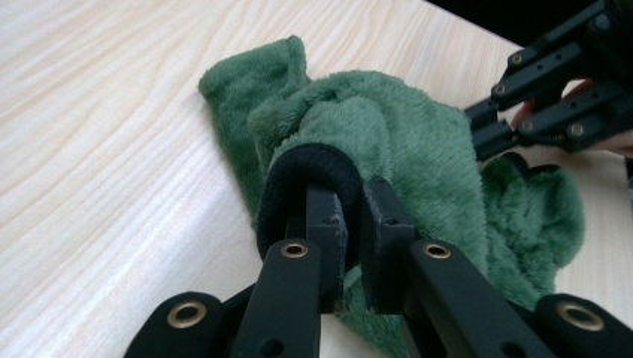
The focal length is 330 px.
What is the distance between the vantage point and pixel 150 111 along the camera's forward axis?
207mm

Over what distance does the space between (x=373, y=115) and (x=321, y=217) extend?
0.056 m

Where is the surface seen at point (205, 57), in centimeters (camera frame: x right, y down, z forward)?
(-8.3, -9.1, 24.1)

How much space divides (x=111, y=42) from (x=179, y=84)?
6.1 centimetres

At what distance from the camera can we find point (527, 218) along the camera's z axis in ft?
0.657

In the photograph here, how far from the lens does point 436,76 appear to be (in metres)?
0.290

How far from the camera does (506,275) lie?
0.593 feet

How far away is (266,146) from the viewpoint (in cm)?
16.7

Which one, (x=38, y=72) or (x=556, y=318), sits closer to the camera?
(x=556, y=318)

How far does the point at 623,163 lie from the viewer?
0.284 m

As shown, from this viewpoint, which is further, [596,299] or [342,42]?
[342,42]

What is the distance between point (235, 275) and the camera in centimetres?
16.8

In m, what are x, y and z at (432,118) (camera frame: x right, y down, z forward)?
(0.046, -0.024, 0.128)

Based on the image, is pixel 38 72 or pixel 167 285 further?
pixel 38 72

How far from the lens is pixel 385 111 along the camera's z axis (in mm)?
132

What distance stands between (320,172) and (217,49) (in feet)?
0.653
